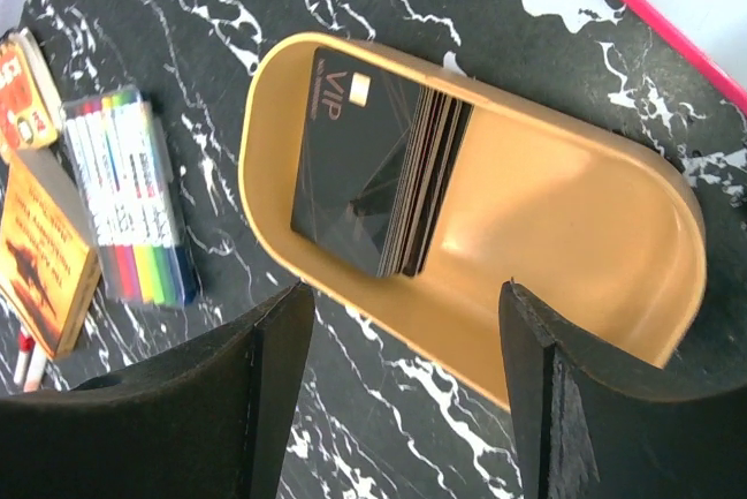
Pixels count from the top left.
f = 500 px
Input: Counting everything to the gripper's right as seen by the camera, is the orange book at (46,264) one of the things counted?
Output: No.
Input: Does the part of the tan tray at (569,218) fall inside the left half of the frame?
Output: No.
